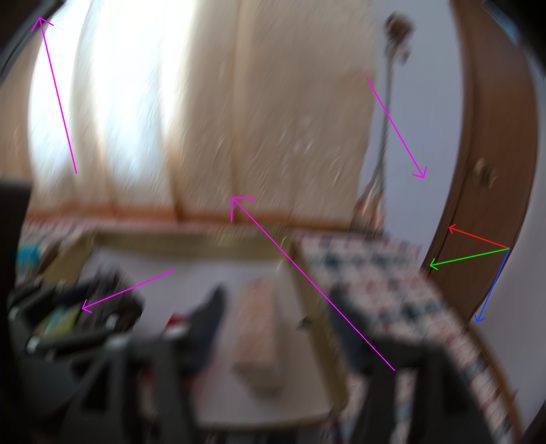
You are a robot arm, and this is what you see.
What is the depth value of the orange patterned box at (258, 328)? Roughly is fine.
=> about 0.13 metres
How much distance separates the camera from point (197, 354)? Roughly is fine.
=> about 0.07 metres
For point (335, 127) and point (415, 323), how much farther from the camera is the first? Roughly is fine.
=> about 0.08 metres
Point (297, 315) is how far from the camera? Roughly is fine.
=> about 0.19 metres
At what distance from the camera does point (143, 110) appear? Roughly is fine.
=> about 0.23 metres
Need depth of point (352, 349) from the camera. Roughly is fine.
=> about 0.08 metres
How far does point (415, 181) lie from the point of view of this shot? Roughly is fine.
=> about 0.39 metres
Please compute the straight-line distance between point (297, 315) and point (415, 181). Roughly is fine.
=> about 0.41 metres
